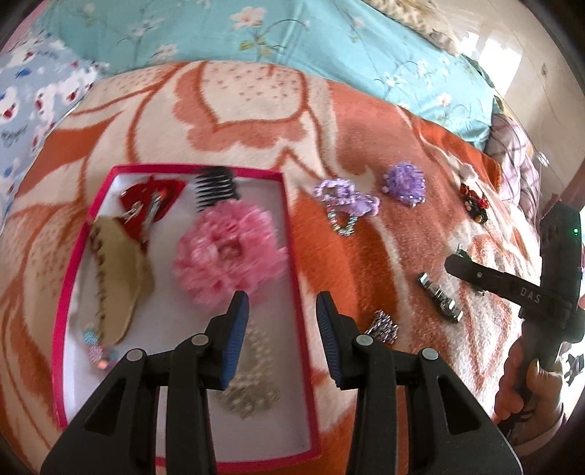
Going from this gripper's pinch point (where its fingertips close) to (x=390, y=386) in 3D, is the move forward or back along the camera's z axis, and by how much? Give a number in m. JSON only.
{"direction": "back", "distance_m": 0.078}

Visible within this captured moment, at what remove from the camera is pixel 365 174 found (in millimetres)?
348

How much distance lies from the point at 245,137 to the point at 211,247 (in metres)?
0.216

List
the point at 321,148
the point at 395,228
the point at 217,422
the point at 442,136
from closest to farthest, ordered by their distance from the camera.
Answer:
the point at 217,422
the point at 395,228
the point at 321,148
the point at 442,136

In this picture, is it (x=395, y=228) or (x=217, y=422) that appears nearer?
(x=217, y=422)

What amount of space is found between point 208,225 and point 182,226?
0.065m

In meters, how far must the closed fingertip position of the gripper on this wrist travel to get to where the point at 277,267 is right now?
0.049

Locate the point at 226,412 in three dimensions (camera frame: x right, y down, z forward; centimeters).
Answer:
(-4.2, 13.5, 13.4)

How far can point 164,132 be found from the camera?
277mm

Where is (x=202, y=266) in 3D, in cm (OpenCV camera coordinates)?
(-5.7, 2.0, 15.4)

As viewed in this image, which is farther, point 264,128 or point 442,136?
point 442,136

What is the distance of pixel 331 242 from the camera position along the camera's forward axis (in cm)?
26.4

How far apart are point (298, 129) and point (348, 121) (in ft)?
0.406

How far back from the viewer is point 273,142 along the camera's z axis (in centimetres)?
32.2

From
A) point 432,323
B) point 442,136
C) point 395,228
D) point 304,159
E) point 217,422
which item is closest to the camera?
point 217,422

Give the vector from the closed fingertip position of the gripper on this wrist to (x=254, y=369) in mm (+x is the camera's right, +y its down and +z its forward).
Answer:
(-21, 68, 25)

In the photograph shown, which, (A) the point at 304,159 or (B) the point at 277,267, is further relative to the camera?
(A) the point at 304,159

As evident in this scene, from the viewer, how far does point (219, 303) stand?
15.7cm

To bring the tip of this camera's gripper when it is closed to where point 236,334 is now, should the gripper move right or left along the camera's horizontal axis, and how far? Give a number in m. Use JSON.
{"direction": "left", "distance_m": 0.019}

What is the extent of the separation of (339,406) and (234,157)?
315mm

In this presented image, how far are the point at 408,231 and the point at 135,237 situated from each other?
0.343 meters

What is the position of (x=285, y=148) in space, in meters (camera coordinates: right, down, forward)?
(0.007, -0.138, 0.324)

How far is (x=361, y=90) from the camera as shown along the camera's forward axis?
42.4 cm

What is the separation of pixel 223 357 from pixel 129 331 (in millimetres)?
136

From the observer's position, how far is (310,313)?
206 millimetres

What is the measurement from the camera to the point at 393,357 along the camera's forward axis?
0.213 feet

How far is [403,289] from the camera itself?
9.52 inches
